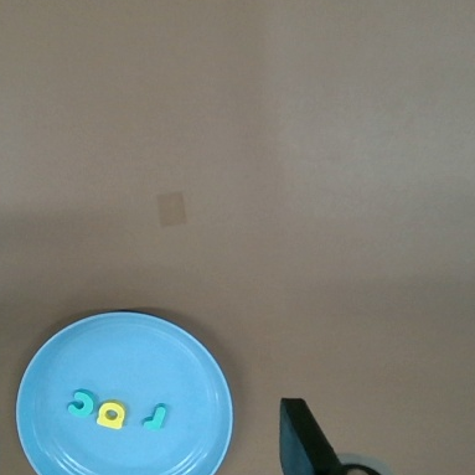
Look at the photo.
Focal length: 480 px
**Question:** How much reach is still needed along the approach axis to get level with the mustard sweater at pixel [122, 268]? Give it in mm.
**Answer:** I don't see a mustard sweater.

**Question:** I'm trying to aim at the blue plate at pixel [124, 414] — tell me the sideways and up/down shift. Give it in mm.
**Answer:** Left by 34 mm and down by 137 mm.

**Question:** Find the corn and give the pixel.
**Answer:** No corn in view, so I can't say.

